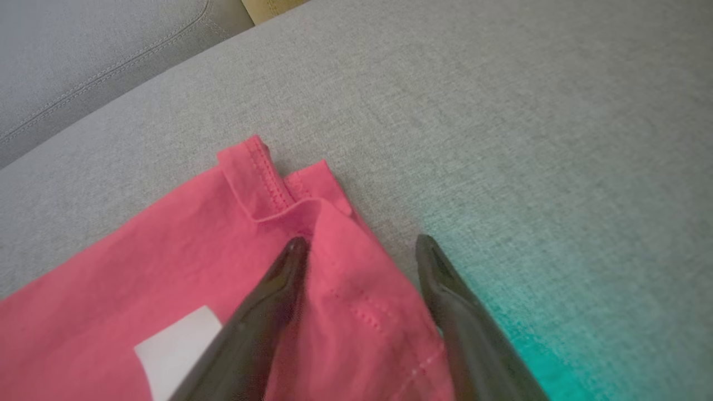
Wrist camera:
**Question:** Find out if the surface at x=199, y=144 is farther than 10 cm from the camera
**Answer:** Yes

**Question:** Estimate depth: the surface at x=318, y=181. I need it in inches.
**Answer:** 4.3

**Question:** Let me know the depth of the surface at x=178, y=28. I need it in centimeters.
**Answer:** 32.8

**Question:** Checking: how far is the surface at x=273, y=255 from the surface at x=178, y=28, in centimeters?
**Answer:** 38.7

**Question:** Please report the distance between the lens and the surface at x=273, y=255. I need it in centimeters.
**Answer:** 10.3

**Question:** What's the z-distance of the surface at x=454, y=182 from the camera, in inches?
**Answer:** 4.2

